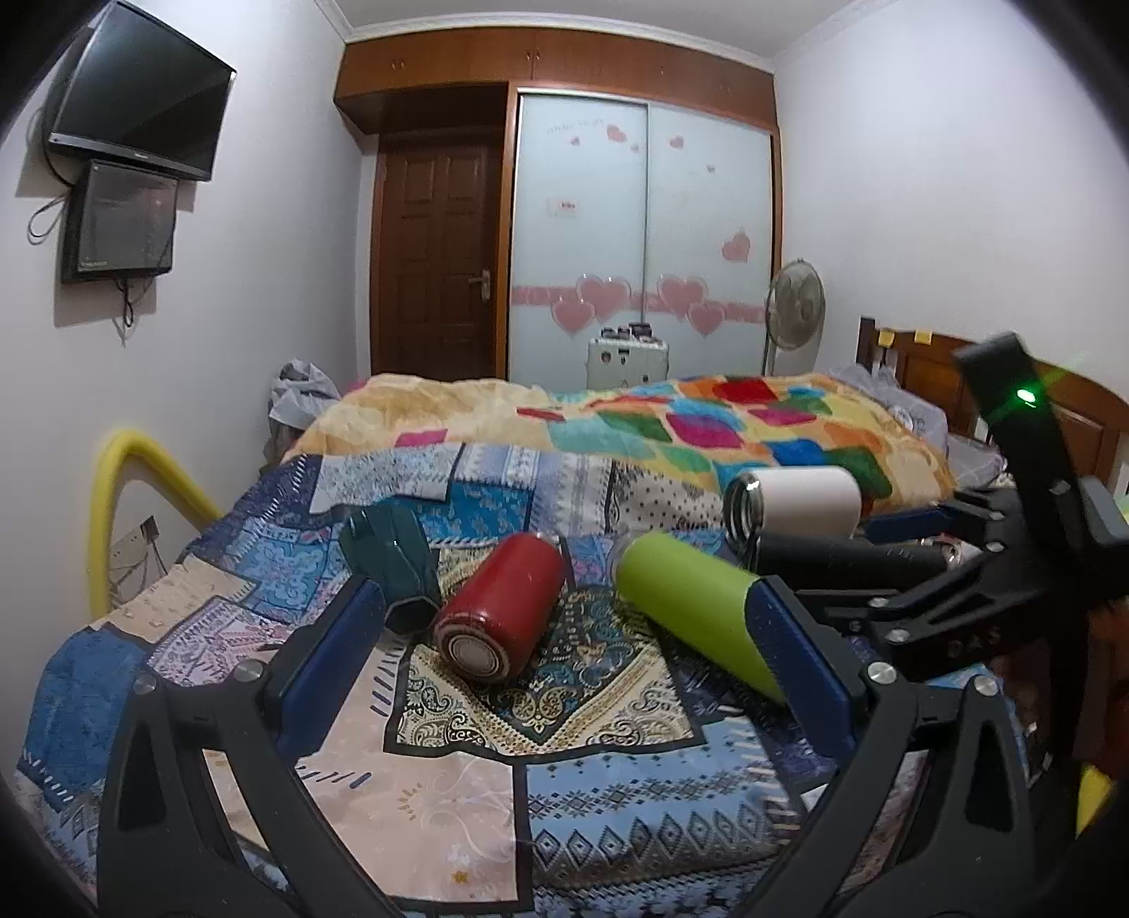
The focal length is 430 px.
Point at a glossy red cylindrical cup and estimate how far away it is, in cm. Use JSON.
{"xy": [505, 608], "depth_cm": 24.1}
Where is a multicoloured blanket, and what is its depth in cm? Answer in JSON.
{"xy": [706, 424], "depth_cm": 92.2}
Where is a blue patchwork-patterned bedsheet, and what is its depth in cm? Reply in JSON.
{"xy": [622, 799], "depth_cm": 15.9}
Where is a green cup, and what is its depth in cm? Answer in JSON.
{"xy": [696, 611], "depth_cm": 25.4}
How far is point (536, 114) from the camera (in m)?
1.765
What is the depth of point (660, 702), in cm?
22.9
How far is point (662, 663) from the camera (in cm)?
26.3
